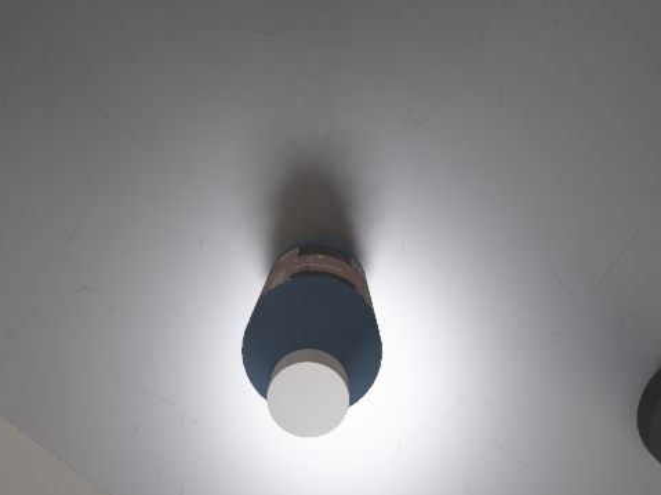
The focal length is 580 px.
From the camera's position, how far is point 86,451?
385 millimetres

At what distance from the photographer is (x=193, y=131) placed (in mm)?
345

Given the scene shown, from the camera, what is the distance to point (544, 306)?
1.199 feet

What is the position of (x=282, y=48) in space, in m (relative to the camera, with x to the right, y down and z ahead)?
(-0.028, -0.112, 0.336)

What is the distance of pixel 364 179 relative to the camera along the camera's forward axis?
350 mm

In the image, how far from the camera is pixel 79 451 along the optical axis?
0.385 metres

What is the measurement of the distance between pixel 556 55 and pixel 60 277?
12.73 inches

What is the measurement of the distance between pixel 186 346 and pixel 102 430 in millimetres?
84

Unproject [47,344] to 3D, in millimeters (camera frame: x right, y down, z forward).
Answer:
(-182, 62, 370)

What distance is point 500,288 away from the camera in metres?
0.363

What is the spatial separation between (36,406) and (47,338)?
49 millimetres

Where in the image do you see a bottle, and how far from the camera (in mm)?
[312,338], 228 mm

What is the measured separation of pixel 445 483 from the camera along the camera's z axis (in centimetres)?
38.9

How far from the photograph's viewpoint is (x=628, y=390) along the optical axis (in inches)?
14.81
